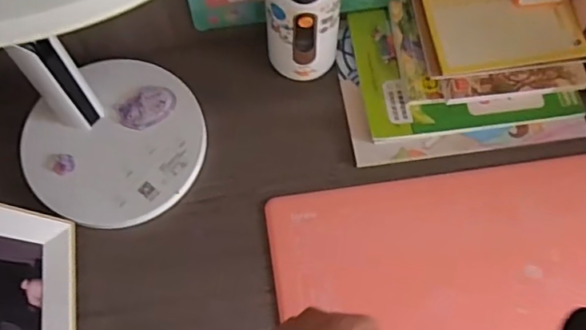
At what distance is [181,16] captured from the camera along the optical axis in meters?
0.67

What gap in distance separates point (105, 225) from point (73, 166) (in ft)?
0.28

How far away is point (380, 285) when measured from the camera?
59.9 cm

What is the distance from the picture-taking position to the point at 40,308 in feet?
1.80

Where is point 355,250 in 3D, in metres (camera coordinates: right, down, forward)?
(0.071, 0.098, 0.616)

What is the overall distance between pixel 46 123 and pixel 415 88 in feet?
1.44

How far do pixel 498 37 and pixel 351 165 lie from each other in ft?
0.79

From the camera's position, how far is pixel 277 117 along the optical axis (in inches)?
26.44

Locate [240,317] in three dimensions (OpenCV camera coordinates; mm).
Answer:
(-58, 167, 583)

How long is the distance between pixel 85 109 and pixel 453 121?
0.43 meters

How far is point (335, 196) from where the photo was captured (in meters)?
0.64

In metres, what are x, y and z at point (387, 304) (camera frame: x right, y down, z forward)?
(0.103, 0.153, 0.589)

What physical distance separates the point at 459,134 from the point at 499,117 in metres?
0.06

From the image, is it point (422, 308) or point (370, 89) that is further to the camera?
point (370, 89)

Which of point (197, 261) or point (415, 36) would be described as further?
point (415, 36)

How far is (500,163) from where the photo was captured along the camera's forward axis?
654 mm

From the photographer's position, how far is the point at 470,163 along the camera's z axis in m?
0.65

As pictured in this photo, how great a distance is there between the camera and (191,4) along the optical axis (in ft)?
2.13

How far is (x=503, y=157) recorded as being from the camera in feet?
2.15

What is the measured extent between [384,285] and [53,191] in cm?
38.6
